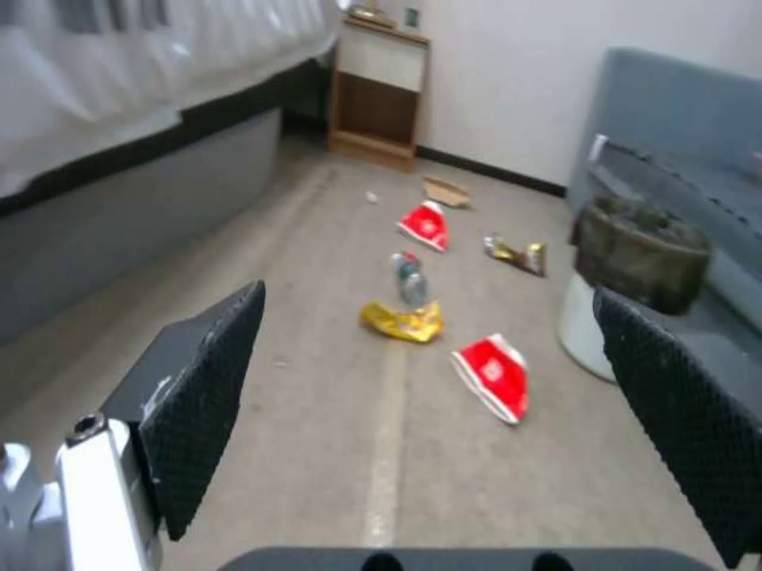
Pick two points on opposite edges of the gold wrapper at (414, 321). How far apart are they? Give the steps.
Physical span ≈ 16.2 cm
Opposite edges: (366, 323), (441, 321)
Apparent span = √((441 − 366)² + (323 − 321)²) = 75 px
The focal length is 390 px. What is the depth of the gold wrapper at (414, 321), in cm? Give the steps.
Distance = focal length × physical span / apparent span = 390 × 16.2 / 75 = 84.2 cm
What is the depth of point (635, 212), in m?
0.91
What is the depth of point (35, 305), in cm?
61.9
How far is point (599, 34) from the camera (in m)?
1.74
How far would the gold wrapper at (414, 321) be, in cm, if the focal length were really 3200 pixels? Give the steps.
Distance = focal length × physical span / apparent span = 3200 × 16.2 / 75 = 691.2 cm
